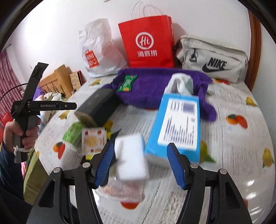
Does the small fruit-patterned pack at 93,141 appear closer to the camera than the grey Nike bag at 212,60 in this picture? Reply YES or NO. YES.
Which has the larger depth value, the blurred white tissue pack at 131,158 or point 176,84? Point 176,84.
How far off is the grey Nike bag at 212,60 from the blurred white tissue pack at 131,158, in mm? 460 mm.
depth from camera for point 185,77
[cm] 24.5 cm.
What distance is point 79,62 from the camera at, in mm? 713 mm.
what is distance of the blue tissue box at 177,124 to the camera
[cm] 18.0 cm.
